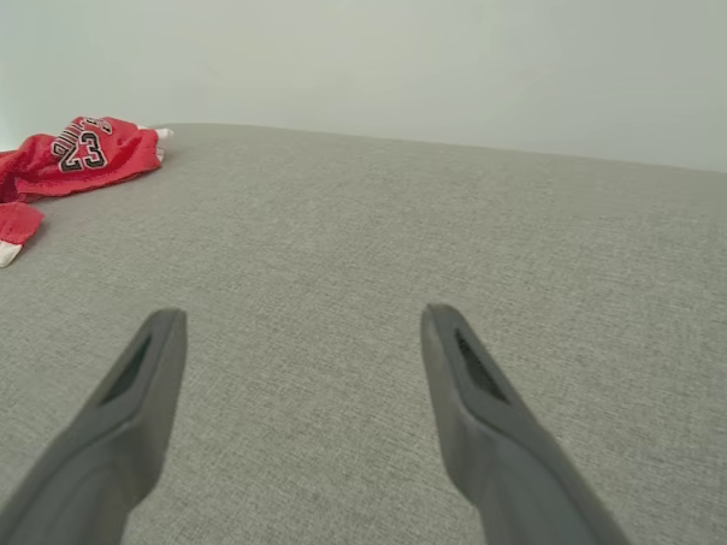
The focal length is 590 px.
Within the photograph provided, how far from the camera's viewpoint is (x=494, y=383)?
9.2cm

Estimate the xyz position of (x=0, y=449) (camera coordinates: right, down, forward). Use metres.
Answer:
(-0.156, 0.076, 0.238)

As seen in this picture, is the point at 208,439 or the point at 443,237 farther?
the point at 443,237

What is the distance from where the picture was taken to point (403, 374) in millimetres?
232

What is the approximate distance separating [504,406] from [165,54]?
2.652ft

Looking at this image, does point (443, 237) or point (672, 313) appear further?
point (443, 237)

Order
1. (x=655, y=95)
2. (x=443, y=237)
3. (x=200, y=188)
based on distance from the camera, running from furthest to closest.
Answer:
(x=655, y=95), (x=200, y=188), (x=443, y=237)

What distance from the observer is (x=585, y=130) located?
22.24 inches

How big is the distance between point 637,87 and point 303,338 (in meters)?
0.42

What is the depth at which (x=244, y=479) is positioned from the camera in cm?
20.5

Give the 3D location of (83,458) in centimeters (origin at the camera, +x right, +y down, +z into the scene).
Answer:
(-3.7, 2.4, 7.3)

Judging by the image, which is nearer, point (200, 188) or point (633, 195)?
point (633, 195)

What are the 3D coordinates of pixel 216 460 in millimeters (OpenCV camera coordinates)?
(-55, 70, 214)

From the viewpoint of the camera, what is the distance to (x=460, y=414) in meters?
0.09

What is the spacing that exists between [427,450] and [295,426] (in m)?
0.05

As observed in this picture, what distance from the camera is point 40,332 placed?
0.969ft

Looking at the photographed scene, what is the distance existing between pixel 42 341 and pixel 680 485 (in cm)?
28.5

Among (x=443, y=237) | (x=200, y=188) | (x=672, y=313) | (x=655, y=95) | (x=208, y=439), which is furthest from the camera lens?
(x=655, y=95)

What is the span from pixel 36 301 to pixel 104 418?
28.4 cm

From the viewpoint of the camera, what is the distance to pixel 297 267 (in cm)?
30.4

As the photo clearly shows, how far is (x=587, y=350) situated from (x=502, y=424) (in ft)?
0.54

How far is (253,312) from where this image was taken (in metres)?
0.28

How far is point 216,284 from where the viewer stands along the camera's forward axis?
30.1cm
